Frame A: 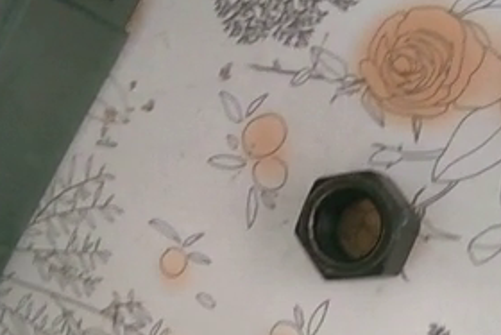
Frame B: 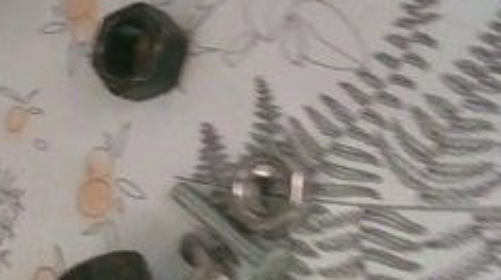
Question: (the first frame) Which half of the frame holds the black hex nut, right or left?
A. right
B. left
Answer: A

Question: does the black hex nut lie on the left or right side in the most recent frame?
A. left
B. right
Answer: A

